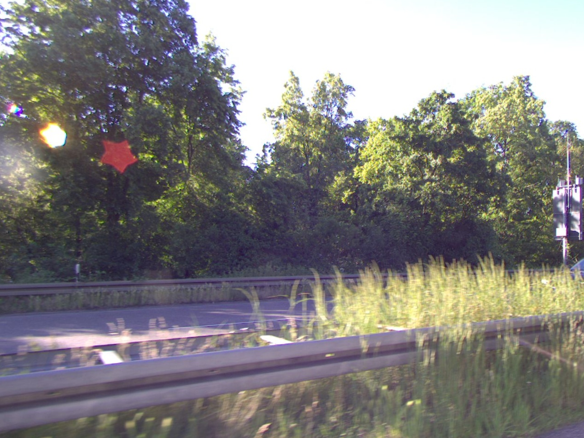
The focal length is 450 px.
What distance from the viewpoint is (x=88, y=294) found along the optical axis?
13522mm

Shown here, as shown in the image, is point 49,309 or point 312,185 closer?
point 49,309

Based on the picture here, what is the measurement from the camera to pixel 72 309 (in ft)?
41.9

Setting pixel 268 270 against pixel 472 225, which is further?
pixel 472 225

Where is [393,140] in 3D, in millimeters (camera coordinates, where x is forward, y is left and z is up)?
(23838, -5356, 3934)

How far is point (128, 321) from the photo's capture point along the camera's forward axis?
996cm

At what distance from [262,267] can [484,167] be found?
47.5 feet

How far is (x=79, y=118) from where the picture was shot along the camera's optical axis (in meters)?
17.3

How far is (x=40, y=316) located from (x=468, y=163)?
70.5 feet

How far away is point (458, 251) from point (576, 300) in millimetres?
19199

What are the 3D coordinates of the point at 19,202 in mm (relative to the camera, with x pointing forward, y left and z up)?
(29520, 17134, 973)

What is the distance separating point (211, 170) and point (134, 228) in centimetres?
397

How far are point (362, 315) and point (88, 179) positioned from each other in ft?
50.8

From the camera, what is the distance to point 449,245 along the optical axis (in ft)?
82.1

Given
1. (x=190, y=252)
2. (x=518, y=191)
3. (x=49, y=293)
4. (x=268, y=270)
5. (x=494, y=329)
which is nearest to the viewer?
(x=494, y=329)

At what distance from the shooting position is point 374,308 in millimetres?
4201

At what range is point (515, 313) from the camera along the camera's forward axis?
4783mm

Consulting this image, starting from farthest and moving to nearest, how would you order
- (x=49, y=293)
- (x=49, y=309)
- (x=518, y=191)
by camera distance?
(x=518, y=191) → (x=49, y=293) → (x=49, y=309)

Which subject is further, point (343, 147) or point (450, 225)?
point (343, 147)

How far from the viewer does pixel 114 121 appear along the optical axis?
1577 cm

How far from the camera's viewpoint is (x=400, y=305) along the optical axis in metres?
4.70

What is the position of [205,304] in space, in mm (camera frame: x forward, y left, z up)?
(13177, 2497, -2374)

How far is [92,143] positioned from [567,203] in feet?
83.9
